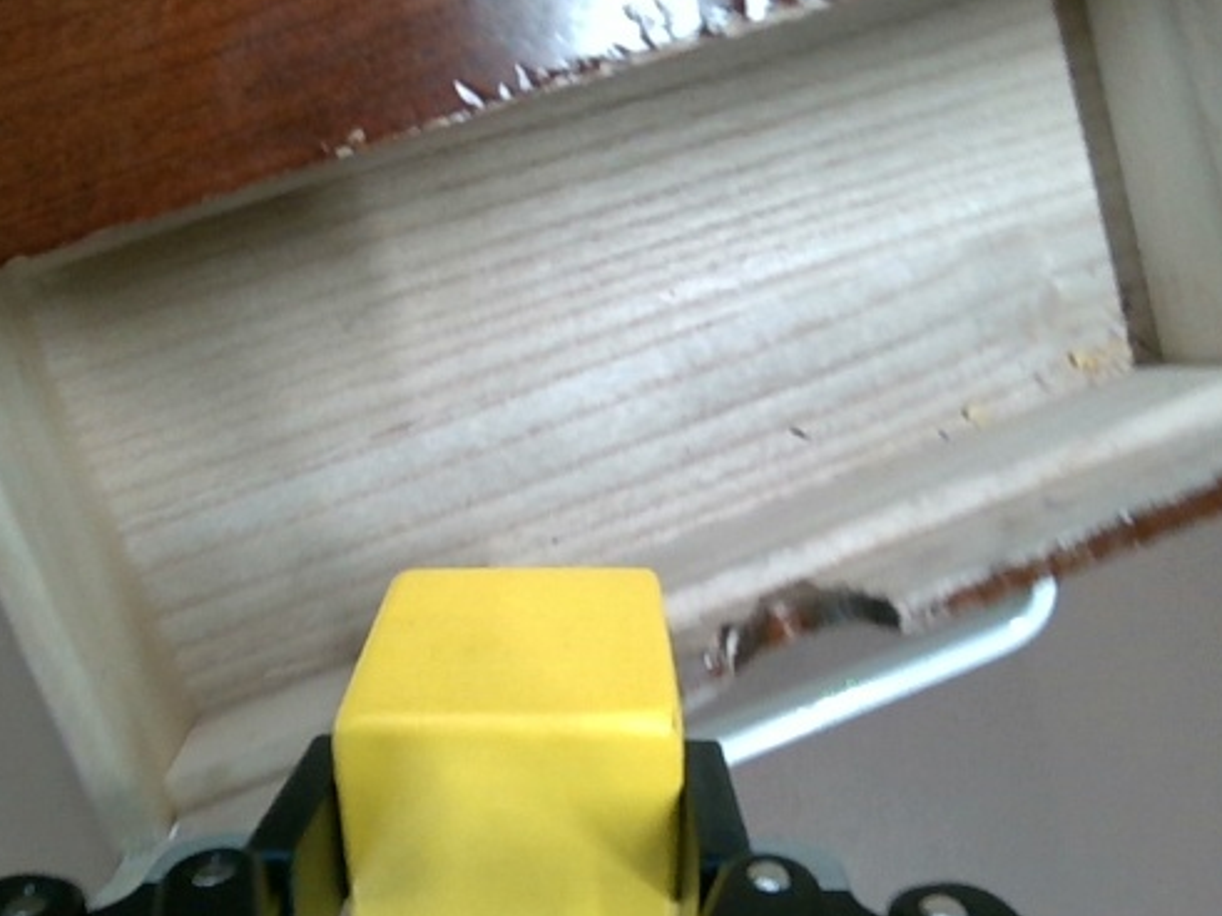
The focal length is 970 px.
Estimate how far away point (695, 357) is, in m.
0.269
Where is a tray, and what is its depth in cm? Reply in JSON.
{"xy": [606, 362], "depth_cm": 26.6}
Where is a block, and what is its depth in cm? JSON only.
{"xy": [508, 772], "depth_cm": 13.5}
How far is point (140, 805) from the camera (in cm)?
21.1
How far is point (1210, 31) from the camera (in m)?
0.239
